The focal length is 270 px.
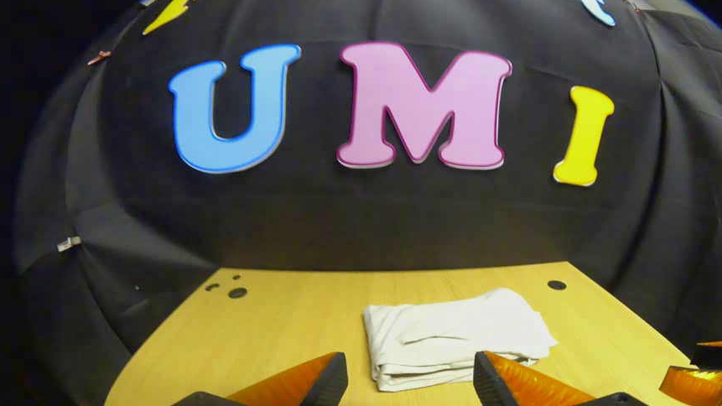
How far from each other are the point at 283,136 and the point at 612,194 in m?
0.883

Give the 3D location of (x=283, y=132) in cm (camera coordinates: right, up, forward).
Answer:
(-16.4, 16.9, 53.0)

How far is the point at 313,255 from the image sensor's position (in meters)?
0.680

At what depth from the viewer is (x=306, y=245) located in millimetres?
665

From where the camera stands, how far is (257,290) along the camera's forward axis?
0.635 meters

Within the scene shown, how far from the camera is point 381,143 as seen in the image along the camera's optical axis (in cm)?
53.0

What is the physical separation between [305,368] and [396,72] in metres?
0.535

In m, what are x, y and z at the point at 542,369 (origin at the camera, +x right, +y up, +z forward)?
(0.292, -0.312, 0.287)

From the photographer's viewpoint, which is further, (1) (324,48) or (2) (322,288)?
(2) (322,288)

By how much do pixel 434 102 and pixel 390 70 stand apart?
0.115 metres

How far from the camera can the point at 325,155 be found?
55.0cm

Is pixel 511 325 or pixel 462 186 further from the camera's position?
pixel 462 186

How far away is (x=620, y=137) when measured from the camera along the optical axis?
459mm

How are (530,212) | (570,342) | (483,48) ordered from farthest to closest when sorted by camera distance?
(530,212), (483,48), (570,342)

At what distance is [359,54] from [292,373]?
55.6cm

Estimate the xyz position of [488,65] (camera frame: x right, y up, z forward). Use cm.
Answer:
(24.1, 34.1, 44.8)

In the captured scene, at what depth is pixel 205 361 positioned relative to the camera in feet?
1.230

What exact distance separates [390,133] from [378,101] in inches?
3.07

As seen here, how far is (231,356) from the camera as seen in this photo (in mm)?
398

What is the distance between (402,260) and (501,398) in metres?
0.605

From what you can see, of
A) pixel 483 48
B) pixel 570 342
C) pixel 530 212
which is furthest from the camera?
pixel 530 212

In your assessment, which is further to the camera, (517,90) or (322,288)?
(322,288)

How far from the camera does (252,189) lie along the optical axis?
1.938 ft
